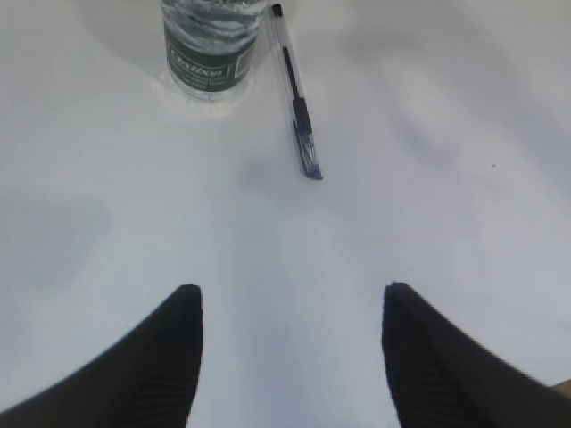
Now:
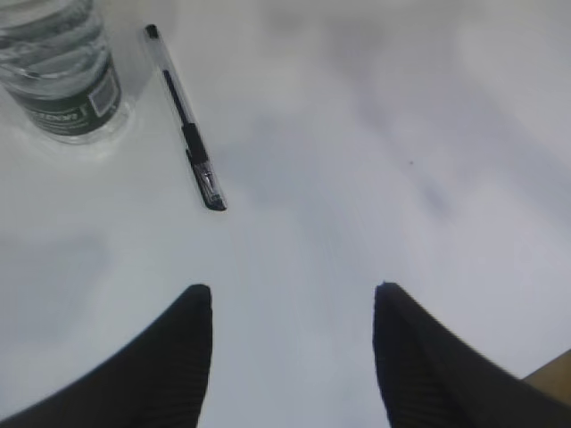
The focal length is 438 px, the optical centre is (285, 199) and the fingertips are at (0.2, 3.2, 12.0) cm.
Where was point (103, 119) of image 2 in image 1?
[234, 82]
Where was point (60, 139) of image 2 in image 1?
[192, 93]
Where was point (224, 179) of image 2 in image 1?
[322, 151]
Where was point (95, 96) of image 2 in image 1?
[240, 59]
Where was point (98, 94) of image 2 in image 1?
[243, 58]
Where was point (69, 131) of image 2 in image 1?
[206, 87]
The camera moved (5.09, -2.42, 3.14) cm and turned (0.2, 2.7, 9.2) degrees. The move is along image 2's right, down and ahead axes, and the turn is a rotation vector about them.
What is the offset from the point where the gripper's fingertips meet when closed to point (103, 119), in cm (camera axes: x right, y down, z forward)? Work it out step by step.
In image 1: (234, 82)
Lens distortion: small
Corrected for the turn = (234, 82) rotated by (-0.2, -2.7, -9.2) degrees = (195, 94)
Parallax in x = 195 - 103 = 92 px
Pixels from centre = 195 - 285 = -90 px
Depth = (focal length * move right - pixels from centre * move ahead) / parallax = (438 * 5.09 - (-90) * 3.14) / 92 = (2229.42 - (-282.6)) / 92 = 2512.02 / 92 = 27.3 cm
Right of the camera = (x - centre x) * depth / focal length = (103 - 285) * 27.3 / 438 = -11.3 cm
Down from the camera = (y - centre y) * depth / focal length = (119 - 199) * 27.3 / 438 = -5.0 cm
Offset = (right, down, depth) - fingertips = (-11.3, -5.0, 27.3) - (0.2, 3.2, 12.0) = (-11.5, -8.2, 15.3) cm
Between the fingers? no
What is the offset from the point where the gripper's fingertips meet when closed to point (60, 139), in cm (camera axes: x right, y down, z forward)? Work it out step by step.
In image 1: (192, 93)
Lens distortion: small
Corrected for the turn = (192, 93) rotated by (-0.2, -2.7, -9.2) degrees = (154, 111)
Parallax in x = 154 - 60 = 94 px
Pixels from centre = 154 - 285 = -131 px
Depth = (focal length * move right - pixels from centre * move ahead) / parallax = (438 * 5.09 - (-131) * 3.14) / 94 = (2229.42 - (-411.34)) / 94 = 2640.76 / 94 = 28.1 cm
Right of the camera = (x - centre x) * depth / focal length = (60 - 285) * 28.1 / 438 = -14.4 cm
Down from the camera = (y - centre y) * depth / focal length = (139 - 199) * 28.1 / 438 = -3.8 cm
Offset = (right, down, depth) - fingertips = (-14.4, -3.8, 28.1) - (0.2, 3.2, 12.0) = (-14.6, -7.0, 16.1) cm
Between the fingers? no
